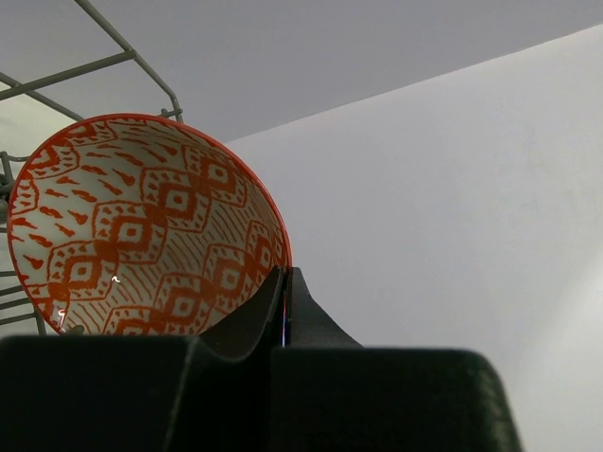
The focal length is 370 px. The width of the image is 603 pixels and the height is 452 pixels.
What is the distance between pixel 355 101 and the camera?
0.634 meters

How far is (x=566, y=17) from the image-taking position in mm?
549

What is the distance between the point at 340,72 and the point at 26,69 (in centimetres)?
36.6

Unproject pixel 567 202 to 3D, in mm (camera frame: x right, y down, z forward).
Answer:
(435, -39, 601)

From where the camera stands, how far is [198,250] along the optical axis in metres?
0.188

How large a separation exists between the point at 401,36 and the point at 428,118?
0.608ft

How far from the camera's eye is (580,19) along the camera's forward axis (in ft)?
1.875

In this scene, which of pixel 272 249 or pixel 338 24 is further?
pixel 338 24

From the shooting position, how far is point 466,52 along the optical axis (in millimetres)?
572

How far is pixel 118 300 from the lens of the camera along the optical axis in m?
0.183

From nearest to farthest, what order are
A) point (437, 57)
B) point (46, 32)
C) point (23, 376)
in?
1. point (23, 376)
2. point (46, 32)
3. point (437, 57)

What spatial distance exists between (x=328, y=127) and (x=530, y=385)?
53.6 cm

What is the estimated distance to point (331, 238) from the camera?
0.625 m

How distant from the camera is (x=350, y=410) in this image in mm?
29

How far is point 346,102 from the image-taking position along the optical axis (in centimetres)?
63.1

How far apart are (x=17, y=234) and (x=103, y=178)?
44 mm

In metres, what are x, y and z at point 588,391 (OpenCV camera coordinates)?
(0.457, 0.264, 0.583)

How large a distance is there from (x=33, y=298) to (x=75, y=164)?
2.52 inches

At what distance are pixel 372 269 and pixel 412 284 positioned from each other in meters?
0.071

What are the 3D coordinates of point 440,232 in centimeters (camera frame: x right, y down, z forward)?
(23.0, 1.1, 61.3)

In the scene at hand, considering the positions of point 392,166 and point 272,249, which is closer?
point 272,249

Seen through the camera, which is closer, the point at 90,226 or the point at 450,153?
the point at 90,226

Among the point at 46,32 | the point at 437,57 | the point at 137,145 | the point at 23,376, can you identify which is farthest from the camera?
the point at 437,57
